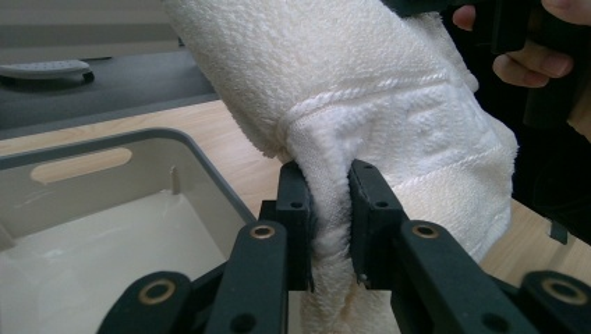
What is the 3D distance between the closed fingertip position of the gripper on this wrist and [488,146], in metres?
0.091

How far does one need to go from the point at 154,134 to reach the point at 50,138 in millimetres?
207

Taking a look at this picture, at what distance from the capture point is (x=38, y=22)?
1.042 metres

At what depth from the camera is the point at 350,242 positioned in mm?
92

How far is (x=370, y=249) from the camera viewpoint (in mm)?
78

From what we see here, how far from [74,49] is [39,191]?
1.157m

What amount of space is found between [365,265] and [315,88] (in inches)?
2.10

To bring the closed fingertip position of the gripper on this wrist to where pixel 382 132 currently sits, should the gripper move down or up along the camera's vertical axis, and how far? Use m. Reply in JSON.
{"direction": "up", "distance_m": 0.019}

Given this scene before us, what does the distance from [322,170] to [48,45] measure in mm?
1423

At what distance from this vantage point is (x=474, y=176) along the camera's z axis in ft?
0.461

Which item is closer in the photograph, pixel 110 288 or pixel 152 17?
pixel 110 288

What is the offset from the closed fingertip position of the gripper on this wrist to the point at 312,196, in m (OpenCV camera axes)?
(-0.005, 0.003, -0.021)

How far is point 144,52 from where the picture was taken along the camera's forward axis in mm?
1307

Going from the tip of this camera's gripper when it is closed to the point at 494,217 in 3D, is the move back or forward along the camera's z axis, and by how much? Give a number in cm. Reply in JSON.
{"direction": "forward", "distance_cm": 3.8}

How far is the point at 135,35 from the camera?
124.8 centimetres

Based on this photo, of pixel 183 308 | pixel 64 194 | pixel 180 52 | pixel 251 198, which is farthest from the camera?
pixel 180 52

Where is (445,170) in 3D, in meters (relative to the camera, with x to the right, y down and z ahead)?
(0.062, 0.002, 0.123)

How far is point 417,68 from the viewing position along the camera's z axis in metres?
0.119

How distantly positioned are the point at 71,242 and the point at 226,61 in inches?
11.99

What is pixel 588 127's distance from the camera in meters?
0.198

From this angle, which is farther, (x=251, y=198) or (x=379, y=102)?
(x=251, y=198)

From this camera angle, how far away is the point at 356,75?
0.325 feet

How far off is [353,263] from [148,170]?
1.011ft

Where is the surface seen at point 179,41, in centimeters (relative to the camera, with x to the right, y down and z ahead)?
(-52.7, -57.5, 137.5)

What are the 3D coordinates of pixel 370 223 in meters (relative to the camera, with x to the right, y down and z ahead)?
(0.019, 0.014, 0.076)

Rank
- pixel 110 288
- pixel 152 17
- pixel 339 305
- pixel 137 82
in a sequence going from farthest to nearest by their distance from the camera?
pixel 137 82 > pixel 152 17 > pixel 110 288 > pixel 339 305

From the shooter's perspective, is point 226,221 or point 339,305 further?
point 226,221
